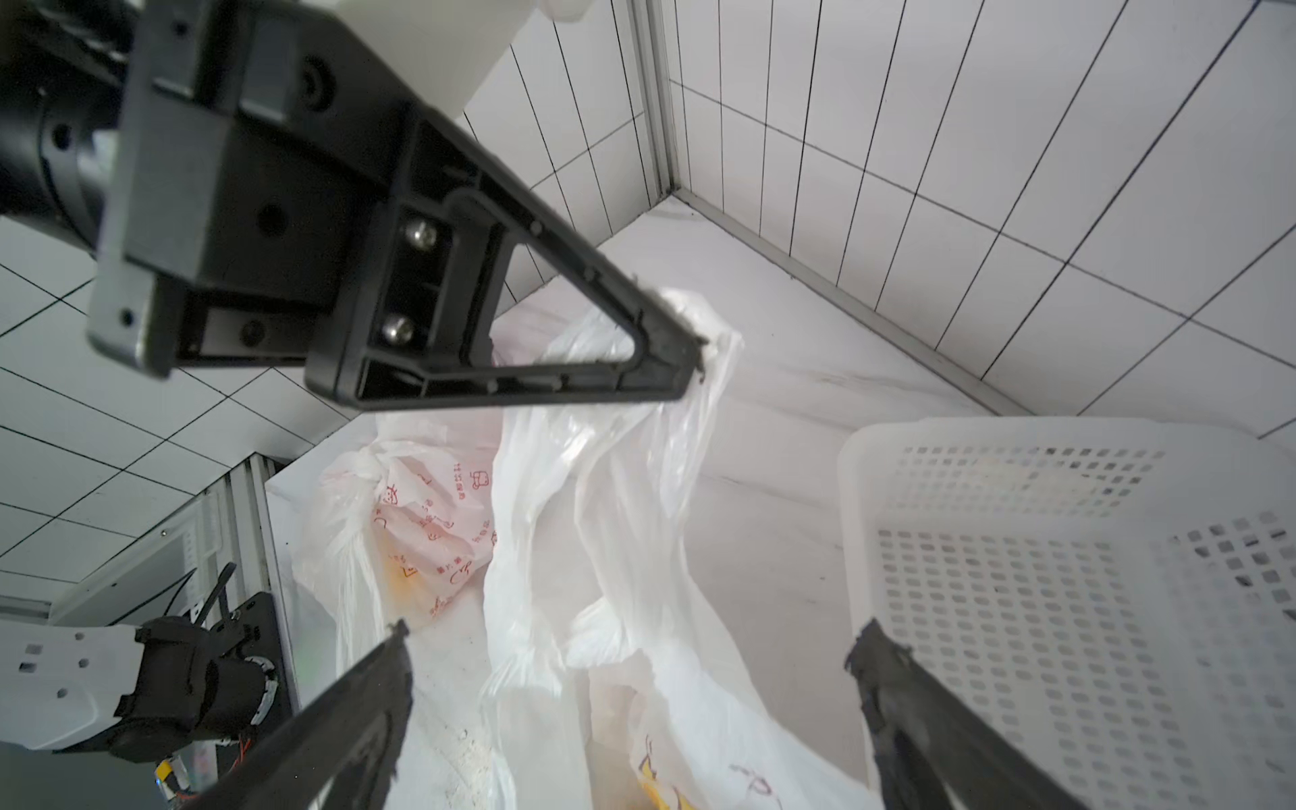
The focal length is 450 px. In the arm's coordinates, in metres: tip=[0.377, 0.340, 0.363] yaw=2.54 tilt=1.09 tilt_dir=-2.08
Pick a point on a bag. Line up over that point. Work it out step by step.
Bag: pixel (398, 538)
Spot straight below the gripper: (700, 726)
Error right in the picture: about -0.247 m
Error up in the picture: about 0.124 m
Picture right, in the arm's axes = (cos(yaw), sin(yaw)) = (cos(2.54), sin(2.54)) = (-0.824, 0.566)
Picture up, in the arm's axes = (-sin(yaw), cos(yaw)) = (-0.566, -0.824)
Move = error right * picture right + error up * picture up = -0.247 * (-0.824, 0.566) + 0.124 * (-0.566, -0.824) = (0.133, -0.242) m
Target = tip + move = (0.377, 0.340) + (0.133, -0.242) = (0.510, 0.098) m
Distance to move = sqrt(0.133^2 + (-0.242)^2) = 0.276 m
Lined up before moving (within 0.02 m)? 0.276 >= 0.02, so no
